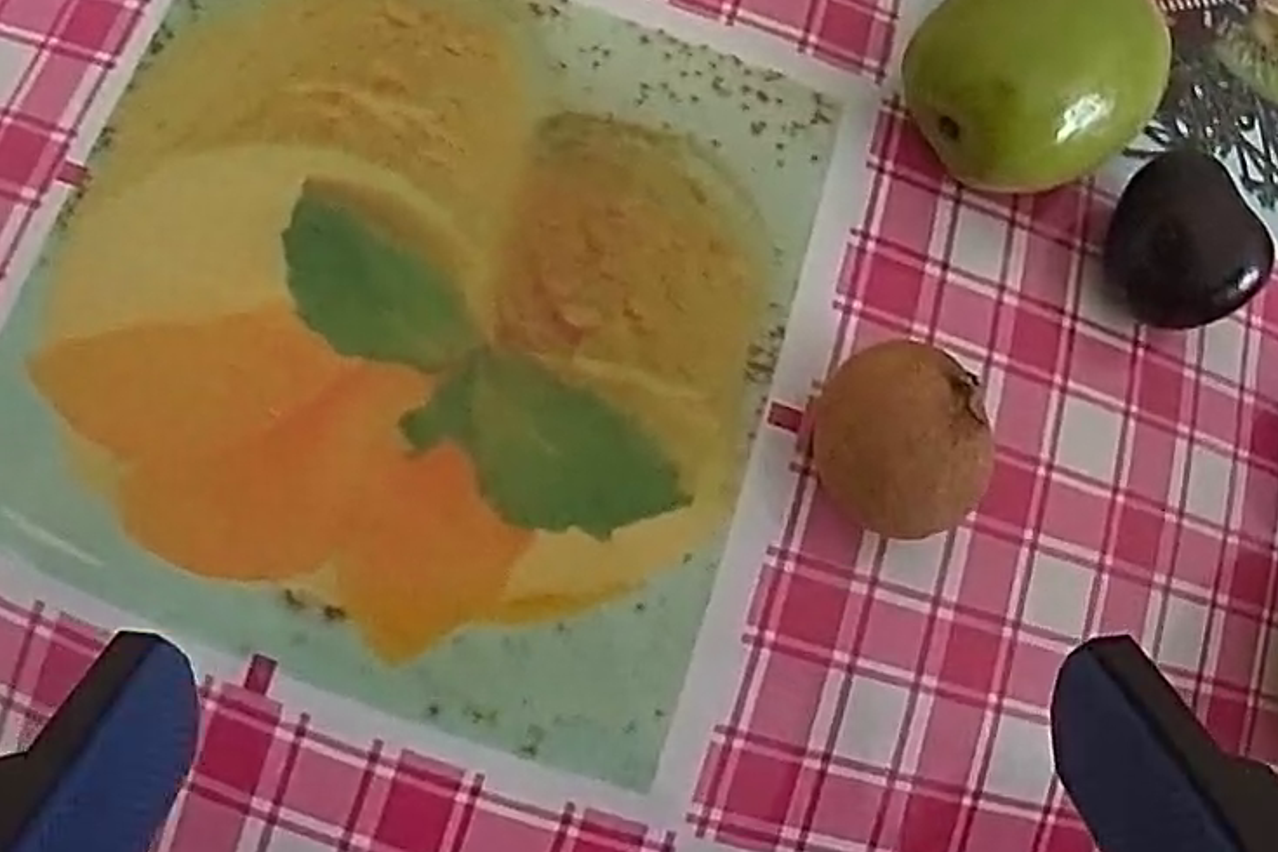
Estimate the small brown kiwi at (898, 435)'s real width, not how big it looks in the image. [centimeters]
2.4 cm
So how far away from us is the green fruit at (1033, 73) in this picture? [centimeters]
14.6 cm
